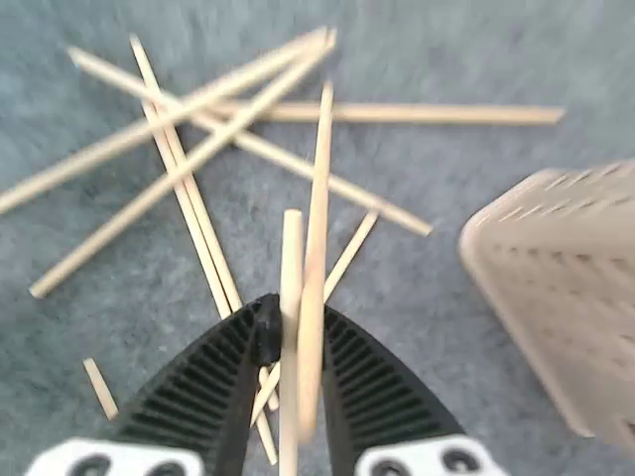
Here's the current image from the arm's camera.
Out of the point at column 407, row 98 and the point at column 420, row 390, closest to the camera is the point at column 420, row 390.
Looking through the camera, the point at column 78, row 110 is about 22.9 centimeters away.
The difference in camera distance, the point at column 135, row 300 minus the point at column 144, row 446, is 15.3 centimeters.
